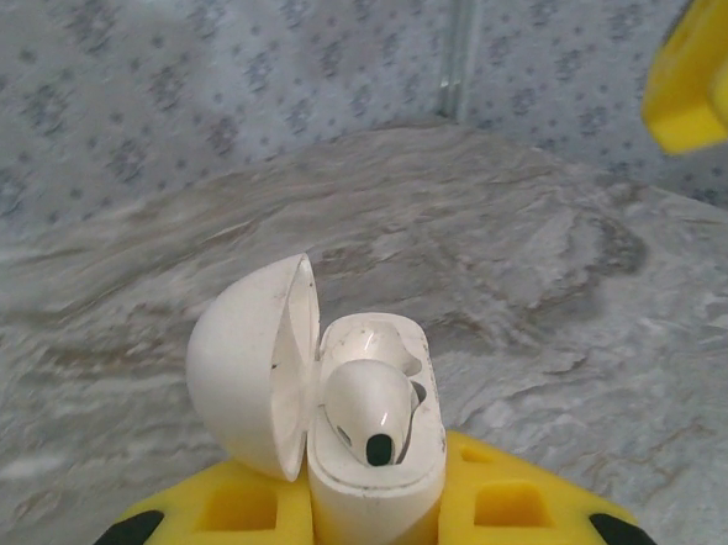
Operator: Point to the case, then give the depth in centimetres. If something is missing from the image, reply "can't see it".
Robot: column 253, row 368, 6.2cm
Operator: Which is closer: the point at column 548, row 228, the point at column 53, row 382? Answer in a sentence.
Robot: Comparing the point at column 548, row 228 with the point at column 53, row 382, the nearer to the camera is the point at column 53, row 382.
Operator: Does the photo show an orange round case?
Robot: no
